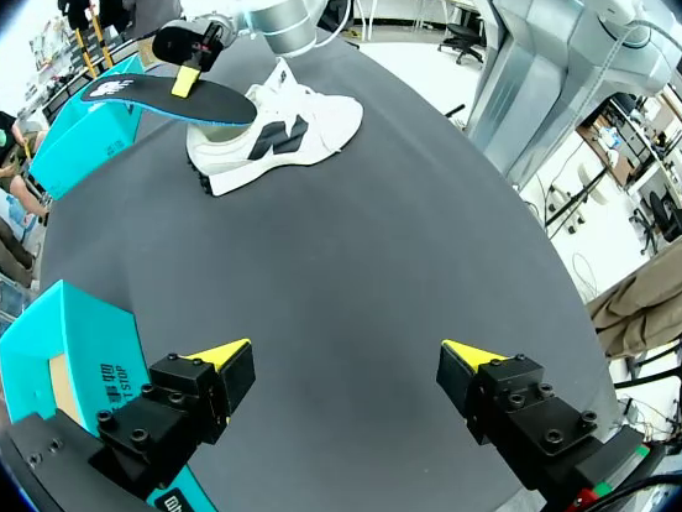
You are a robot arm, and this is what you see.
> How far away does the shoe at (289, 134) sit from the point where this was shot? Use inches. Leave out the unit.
13.3
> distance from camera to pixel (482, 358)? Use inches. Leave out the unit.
3.4
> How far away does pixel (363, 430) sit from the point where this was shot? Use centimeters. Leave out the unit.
24.4
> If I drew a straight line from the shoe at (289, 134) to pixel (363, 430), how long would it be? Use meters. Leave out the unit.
0.393
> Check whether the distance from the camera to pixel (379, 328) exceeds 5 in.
yes
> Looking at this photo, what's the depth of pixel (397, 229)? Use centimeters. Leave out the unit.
34.9
